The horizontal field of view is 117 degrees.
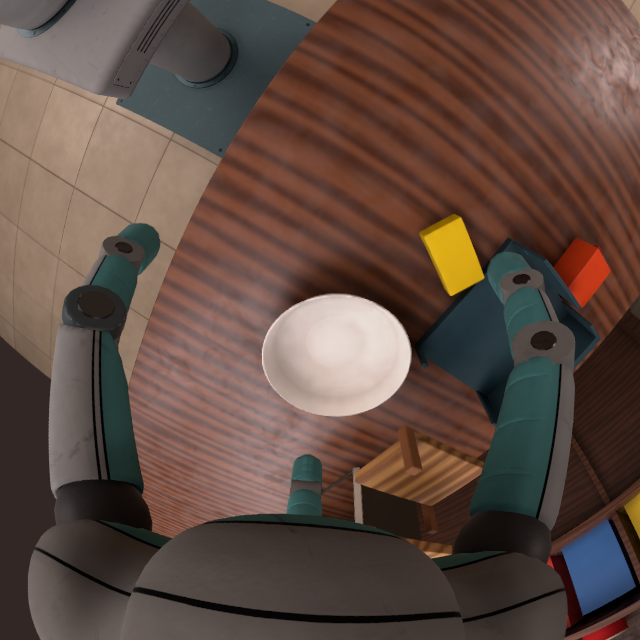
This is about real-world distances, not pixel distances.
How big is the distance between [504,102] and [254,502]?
0.866 metres

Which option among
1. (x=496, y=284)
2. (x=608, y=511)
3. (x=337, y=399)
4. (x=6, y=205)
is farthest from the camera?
(x=6, y=205)

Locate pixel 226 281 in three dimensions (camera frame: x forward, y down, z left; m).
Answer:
(0.381, -0.048, 0.118)

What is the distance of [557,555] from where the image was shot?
98.6cm

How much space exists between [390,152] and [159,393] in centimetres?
50.2

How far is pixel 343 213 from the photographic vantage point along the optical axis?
1.104 feet

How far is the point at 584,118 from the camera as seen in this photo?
24.5cm

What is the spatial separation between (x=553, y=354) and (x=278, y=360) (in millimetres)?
354

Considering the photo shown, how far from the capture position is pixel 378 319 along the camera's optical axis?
38.1cm

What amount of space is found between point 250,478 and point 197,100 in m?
1.007

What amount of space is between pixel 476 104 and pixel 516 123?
57 mm

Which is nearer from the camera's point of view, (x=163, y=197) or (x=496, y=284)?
(x=496, y=284)

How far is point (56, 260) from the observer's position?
127.3 cm

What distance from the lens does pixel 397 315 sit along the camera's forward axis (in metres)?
0.396

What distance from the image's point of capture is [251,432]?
0.515 m

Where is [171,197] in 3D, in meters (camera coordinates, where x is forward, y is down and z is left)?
(1.140, -0.510, 0.619)

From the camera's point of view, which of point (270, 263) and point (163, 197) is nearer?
point (270, 263)

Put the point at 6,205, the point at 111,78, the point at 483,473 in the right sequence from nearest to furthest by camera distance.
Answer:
1. the point at 483,473
2. the point at 111,78
3. the point at 6,205

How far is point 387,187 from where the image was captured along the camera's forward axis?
1.050 ft

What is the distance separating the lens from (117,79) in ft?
0.793

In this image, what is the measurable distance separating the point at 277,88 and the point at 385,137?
12.9cm

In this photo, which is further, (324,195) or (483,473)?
(324,195)

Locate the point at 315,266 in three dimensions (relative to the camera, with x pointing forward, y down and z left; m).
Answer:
(0.368, -0.063, 0.005)
